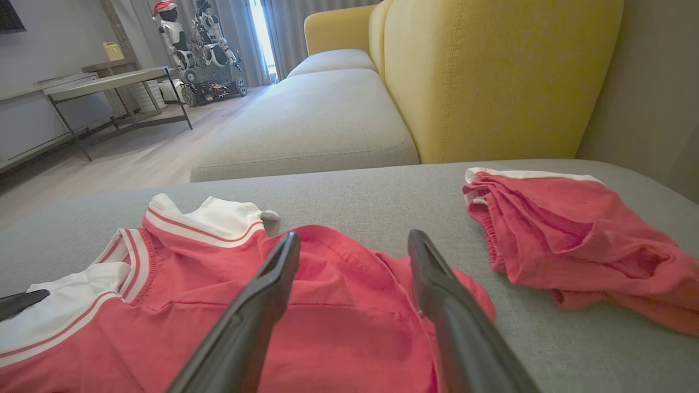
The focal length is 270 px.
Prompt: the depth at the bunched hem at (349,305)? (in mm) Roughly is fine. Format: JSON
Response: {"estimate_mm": 154}

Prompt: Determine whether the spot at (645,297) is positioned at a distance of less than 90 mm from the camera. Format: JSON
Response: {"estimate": false}

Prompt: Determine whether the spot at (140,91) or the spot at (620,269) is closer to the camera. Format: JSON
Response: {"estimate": "spot at (620,269)"}

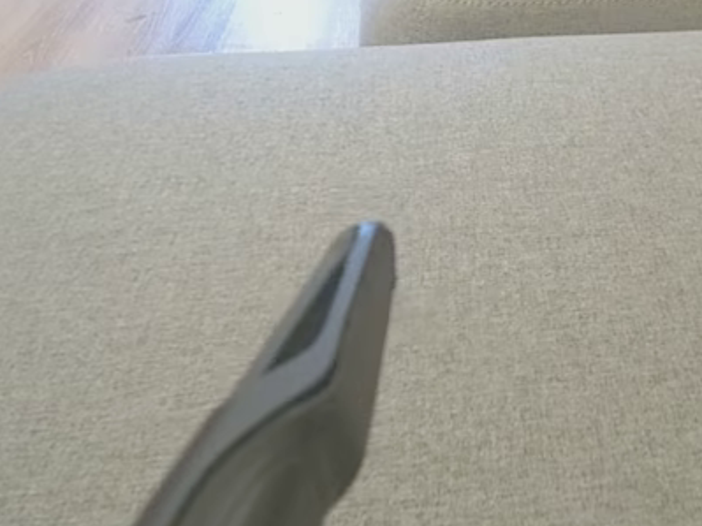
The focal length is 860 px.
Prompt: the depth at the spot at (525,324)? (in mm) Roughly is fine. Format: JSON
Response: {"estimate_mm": 277}

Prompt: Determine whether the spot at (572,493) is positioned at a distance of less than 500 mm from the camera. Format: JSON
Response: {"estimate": true}

